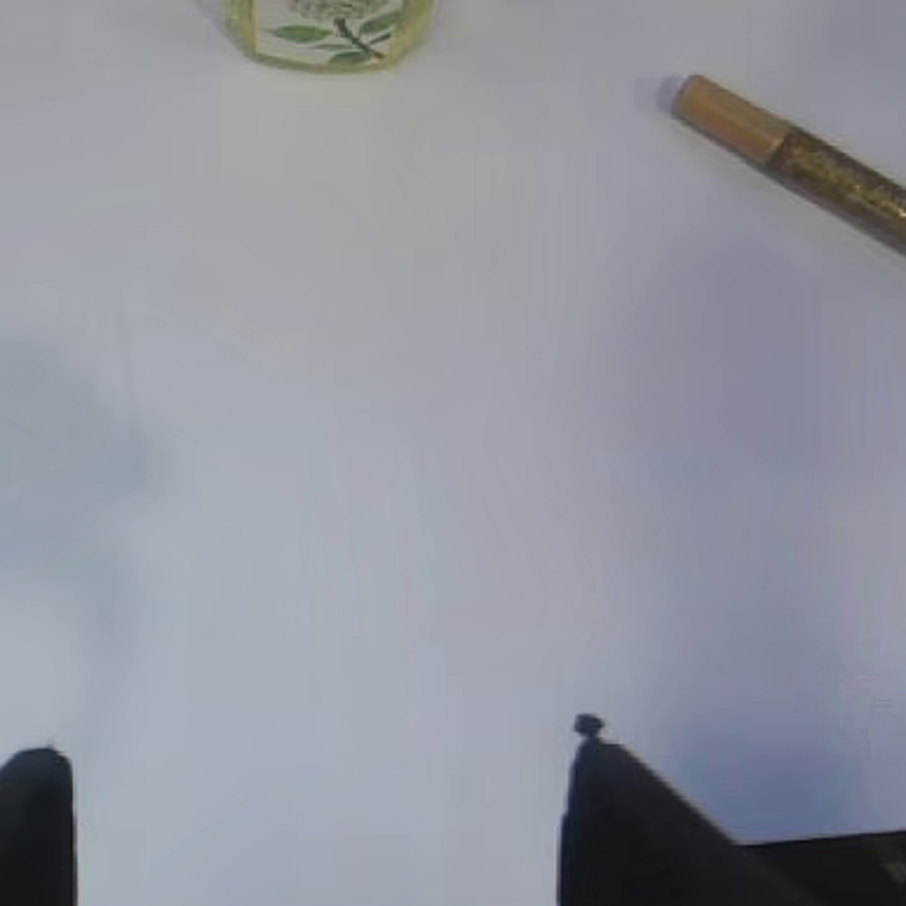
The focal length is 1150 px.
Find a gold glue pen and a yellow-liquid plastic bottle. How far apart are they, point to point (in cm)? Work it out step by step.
Gold glue pen: at (794, 158), depth: about 34.1 cm
Yellow-liquid plastic bottle: at (367, 41), depth: about 32.6 cm
Offset in the image plane: about 12.9 cm
Depth offset = 34.1 - 32.6 = 1.5 cm
Straight-line distance = sqrt(offset in the image plane^2 + depth offset^2) = sqrt(12.9^2 + 1.5^2) = 13.0 cm
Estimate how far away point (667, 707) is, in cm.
34.4
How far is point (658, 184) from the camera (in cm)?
35.0
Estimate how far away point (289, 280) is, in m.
0.34
